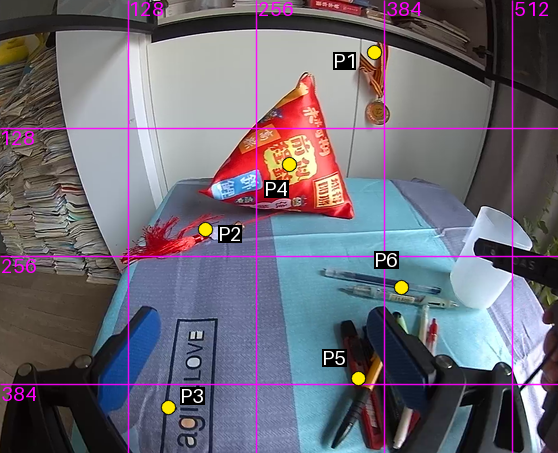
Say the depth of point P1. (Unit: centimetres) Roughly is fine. Somewhere near 48 cm.
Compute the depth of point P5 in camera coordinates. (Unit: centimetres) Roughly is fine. It's 16 cm away.
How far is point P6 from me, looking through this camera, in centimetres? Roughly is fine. 25 cm, roughly.
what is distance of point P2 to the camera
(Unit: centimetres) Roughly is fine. Around 32 cm.
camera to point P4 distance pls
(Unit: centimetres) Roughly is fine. 29 cm or so.
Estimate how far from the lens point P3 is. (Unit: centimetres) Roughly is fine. It's about 14 cm away.
